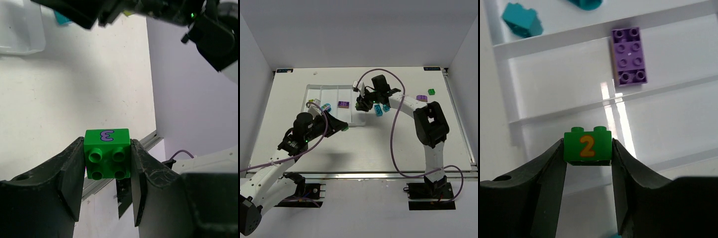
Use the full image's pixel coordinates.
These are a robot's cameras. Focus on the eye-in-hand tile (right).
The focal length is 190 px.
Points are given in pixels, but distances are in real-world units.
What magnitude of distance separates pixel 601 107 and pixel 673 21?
0.14 meters

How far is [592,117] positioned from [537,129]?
6.4cm

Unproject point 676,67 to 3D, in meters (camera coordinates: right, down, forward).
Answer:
(0.092, -0.061, 0.229)

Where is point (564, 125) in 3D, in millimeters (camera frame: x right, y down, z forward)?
(-39, 8, 220)

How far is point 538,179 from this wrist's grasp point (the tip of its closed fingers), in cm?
7.5

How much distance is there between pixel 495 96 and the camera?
0.736 feet

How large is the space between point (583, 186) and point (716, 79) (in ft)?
0.65

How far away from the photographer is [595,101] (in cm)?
22.2

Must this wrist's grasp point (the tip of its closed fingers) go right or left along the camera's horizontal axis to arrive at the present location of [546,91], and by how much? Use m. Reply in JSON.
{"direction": "left", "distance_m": 0.053}

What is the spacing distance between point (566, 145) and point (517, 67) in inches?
5.68

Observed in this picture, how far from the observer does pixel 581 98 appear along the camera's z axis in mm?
223

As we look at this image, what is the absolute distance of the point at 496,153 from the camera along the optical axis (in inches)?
8.57

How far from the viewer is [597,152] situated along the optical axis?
12.3 centimetres

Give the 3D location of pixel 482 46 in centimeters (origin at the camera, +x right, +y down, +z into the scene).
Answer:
(-14.0, -8.8, 23.0)

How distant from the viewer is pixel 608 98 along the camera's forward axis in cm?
21.0

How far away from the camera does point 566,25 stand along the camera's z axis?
0.757ft

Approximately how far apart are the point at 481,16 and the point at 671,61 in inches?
9.26

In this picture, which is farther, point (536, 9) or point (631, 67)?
point (536, 9)

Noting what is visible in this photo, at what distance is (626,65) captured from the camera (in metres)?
0.20

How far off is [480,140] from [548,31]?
14.9cm

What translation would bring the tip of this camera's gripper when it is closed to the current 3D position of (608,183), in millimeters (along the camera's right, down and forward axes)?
(18, 53, 68)

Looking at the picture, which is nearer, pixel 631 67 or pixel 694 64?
pixel 631 67

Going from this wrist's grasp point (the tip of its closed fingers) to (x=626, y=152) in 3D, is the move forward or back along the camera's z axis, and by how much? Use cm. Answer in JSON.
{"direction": "back", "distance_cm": 3.5}

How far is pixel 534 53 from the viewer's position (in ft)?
0.74
